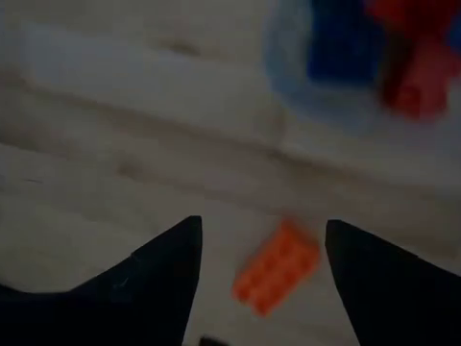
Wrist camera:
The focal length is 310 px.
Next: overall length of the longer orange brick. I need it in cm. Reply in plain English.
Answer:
I'd guess 6.6 cm.
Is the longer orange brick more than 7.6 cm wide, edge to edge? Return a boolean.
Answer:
false
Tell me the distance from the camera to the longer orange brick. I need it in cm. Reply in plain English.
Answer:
Close to 20.6 cm.
